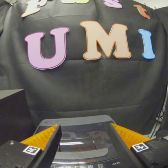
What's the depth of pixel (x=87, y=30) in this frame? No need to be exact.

Approximately 539 millimeters.

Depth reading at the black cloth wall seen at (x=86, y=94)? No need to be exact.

Approximately 613 millimeters.

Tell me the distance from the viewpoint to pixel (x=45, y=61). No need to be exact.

Approximately 554 millimeters.

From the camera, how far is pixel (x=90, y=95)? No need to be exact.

Approximately 616 millimeters.

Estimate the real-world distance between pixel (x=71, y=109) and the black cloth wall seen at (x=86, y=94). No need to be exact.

Approximately 151 millimeters.

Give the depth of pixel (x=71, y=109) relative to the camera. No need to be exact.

Approximately 623 millimeters.

